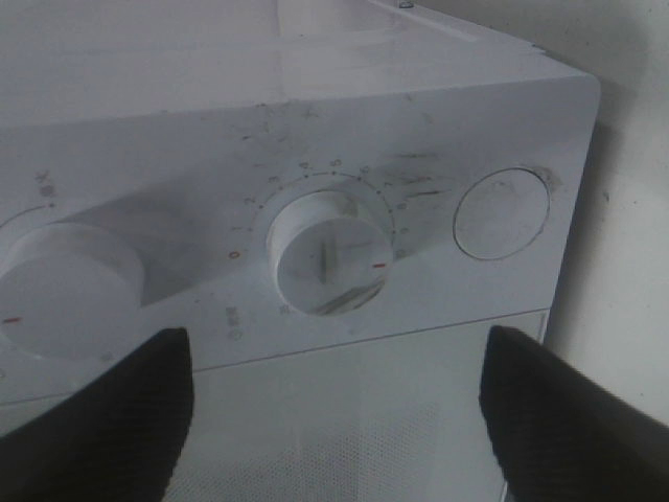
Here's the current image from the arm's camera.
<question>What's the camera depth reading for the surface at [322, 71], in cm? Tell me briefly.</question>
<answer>Roughly 17.2cm.</answer>
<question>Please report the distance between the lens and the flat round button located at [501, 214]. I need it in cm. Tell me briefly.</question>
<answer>Estimated at 18.0cm.</answer>
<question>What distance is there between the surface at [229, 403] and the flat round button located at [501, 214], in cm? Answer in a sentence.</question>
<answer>I'd say 12.1cm.</answer>
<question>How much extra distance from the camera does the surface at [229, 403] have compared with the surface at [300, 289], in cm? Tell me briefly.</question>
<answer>Roughly 3.9cm farther from the camera.</answer>
